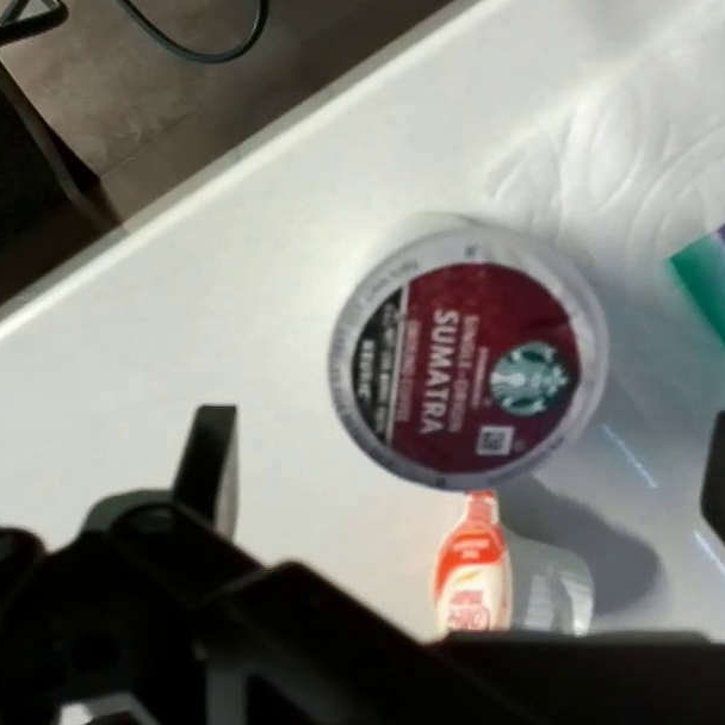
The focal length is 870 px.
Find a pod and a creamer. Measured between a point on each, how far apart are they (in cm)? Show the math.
Pod: at (471, 359), depth ≈ 15.6 cm
Creamer: at (473, 575), depth ≈ 20.3 cm
Gap in the image plane ≈ 5.2 cm
Depth gap = 20.3 - 15.6 = 4.7 cm
Distance = sqrt(gap in the image plane^2 + depth gap^2) = sqrt(5.2^2 + 4.7^2) = 7.0 cm
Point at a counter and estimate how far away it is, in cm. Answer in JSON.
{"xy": [205, 321], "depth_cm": 19.7}
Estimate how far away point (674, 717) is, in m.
0.084
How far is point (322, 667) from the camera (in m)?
0.082
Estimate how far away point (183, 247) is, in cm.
19.1
